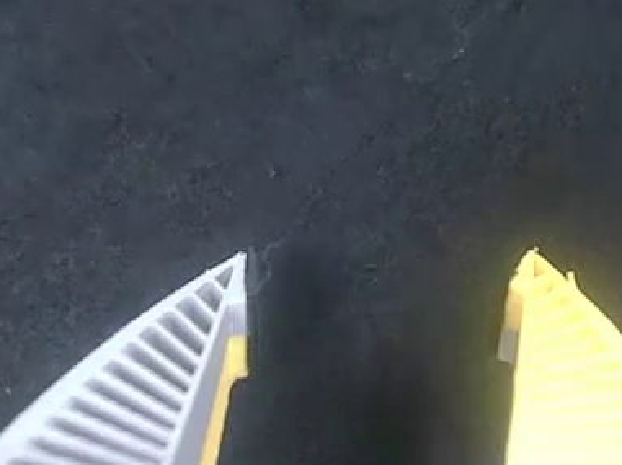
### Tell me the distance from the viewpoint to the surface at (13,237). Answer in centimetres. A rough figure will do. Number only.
14

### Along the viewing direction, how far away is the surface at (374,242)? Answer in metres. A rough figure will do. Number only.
0.16

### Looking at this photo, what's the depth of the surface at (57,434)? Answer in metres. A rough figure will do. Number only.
0.09

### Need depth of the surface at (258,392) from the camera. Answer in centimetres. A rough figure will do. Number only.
15

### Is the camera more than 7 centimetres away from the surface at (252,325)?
yes

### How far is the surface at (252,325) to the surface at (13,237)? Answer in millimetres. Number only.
49

